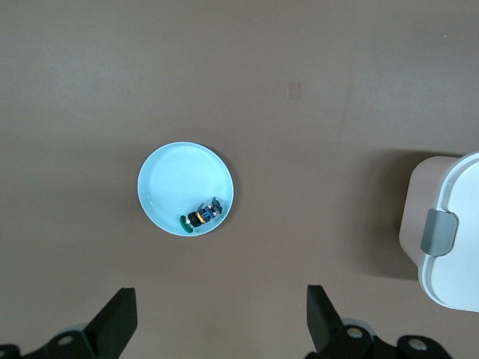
The light blue plate has a width of 0.185 metres.
